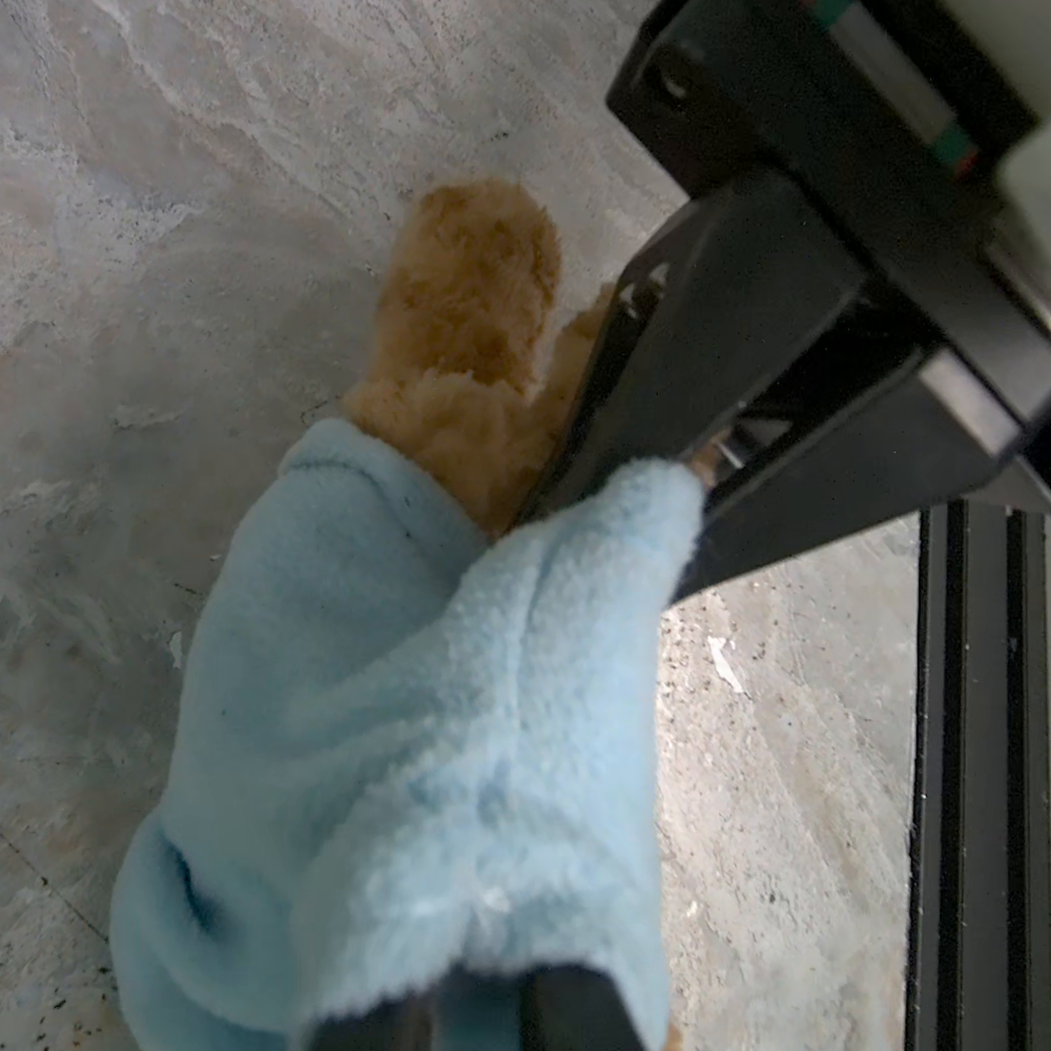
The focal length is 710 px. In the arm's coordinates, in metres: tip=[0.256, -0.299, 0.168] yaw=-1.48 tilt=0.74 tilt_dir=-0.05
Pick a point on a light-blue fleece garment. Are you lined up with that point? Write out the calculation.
Light-blue fleece garment: pixel (404, 687)
Going straight down, the gripper lands at: (463, 873)
Offset right in the picture ≈ -0.009 m
Offset up in the picture ≈ 0.022 m
Picture right, in the arm's axes = (cos(yaw), sin(yaw)) = (cos(-1.48), sin(-1.48)) = (0.091, -0.996)
Picture up, in the arm's axes = (-sin(yaw), cos(yaw)) = (0.996, 0.091)
Move = offset right × picture right + offset up × picture up = -0.009 × (0.091, -0.996) + 0.022 × (0.996, 0.091) = (0.021, 0.011) m
Target = tip + move = (0.256, -0.299) + (0.021, 0.011) = (0.277, -0.288) m
Distance to move = √(0.021² + 0.011²) = 0.024 m
Lined up (within 0.02 m)? 0.024 ≥ 0.02, so no
